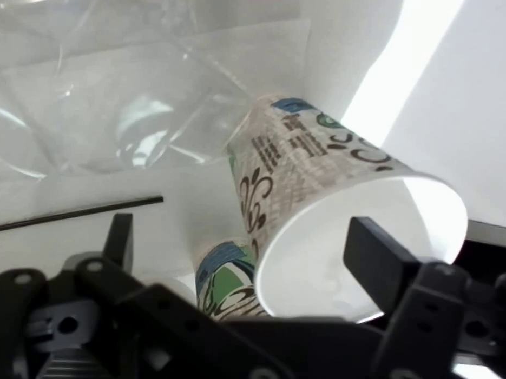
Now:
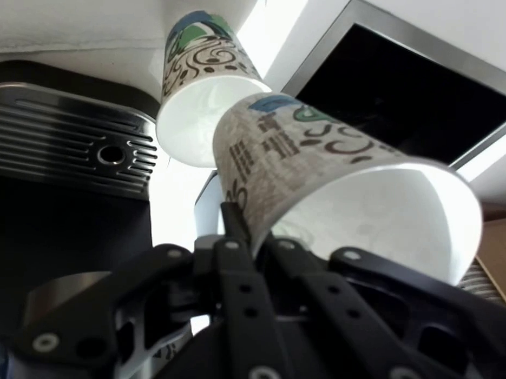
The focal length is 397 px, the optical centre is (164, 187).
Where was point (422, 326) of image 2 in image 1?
on the gripper
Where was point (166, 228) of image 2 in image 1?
out of view
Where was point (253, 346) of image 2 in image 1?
on the gripper
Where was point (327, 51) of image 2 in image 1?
hidden
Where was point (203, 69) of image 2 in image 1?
hidden
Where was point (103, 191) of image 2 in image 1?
out of view
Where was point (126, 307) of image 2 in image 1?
on the gripper
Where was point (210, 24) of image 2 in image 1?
[244, 263]
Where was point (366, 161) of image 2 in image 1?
moved
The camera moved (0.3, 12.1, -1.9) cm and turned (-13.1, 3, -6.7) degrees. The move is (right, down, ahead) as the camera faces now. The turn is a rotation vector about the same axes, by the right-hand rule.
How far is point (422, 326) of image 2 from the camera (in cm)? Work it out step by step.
In image 1: it moves with the camera, so can't triangulate
Depth ≈ 10.2 cm
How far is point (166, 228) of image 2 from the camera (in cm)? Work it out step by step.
In image 1: out of view, so can't triangulate
Depth ≈ 57.2 cm
